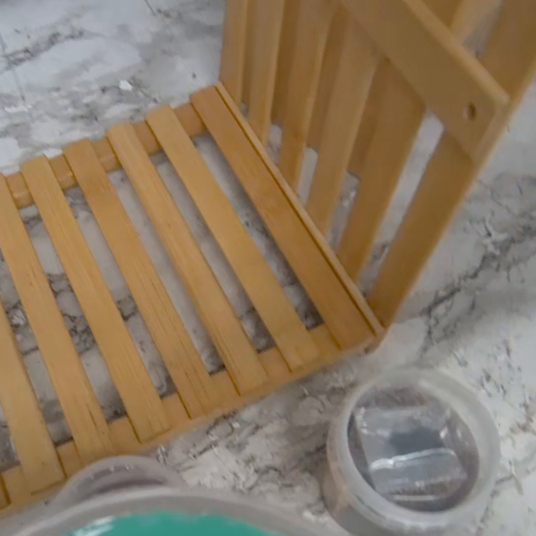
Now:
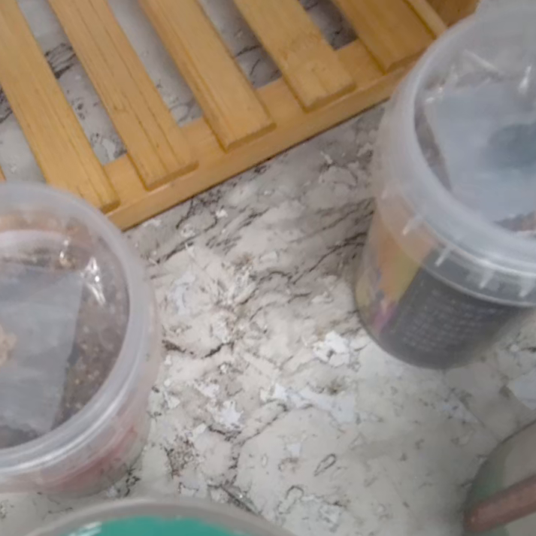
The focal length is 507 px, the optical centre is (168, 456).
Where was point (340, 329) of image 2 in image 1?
[312, 510]
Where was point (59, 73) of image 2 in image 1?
[126, 317]
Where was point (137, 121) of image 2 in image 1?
[183, 369]
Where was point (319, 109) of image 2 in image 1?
[300, 370]
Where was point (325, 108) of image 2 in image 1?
[303, 370]
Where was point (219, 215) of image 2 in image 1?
[234, 426]
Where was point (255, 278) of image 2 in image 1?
[258, 471]
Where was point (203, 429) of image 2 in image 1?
out of view
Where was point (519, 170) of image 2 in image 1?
[404, 459]
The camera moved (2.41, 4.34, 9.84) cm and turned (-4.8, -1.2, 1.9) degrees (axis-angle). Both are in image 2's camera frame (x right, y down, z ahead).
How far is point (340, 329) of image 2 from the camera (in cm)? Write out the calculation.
Match in image 1: (312, 510)
Lens distortion: small, but non-square pixels can throw off triangulation
Estimated depth ≈ 17.8 cm
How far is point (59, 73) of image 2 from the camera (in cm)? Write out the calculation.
Match in image 1: (126, 317)
Lens distortion: small, but non-square pixels can throw off triangulation
Estimated depth ≈ 20.8 cm
